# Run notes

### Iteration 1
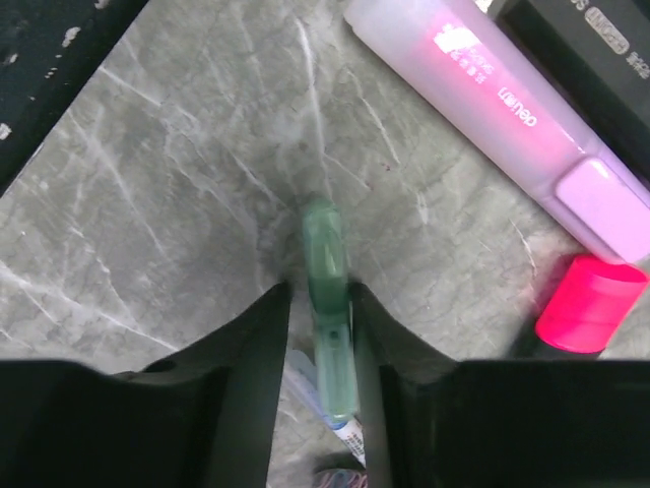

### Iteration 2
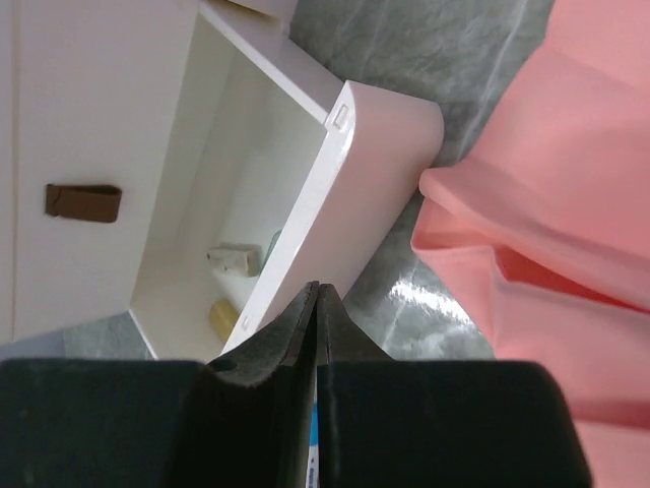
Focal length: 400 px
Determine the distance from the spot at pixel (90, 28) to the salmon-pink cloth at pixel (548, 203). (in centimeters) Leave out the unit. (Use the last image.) 21.6
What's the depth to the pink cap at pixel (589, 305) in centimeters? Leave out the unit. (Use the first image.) 13.3
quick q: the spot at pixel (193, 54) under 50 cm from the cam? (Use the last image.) Yes
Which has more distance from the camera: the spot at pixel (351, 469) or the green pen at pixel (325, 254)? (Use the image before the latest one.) spot at pixel (351, 469)
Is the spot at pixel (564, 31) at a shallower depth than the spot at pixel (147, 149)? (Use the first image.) Yes
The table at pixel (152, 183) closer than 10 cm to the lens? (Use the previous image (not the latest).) No
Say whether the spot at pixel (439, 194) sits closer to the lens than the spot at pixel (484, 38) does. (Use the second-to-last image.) No
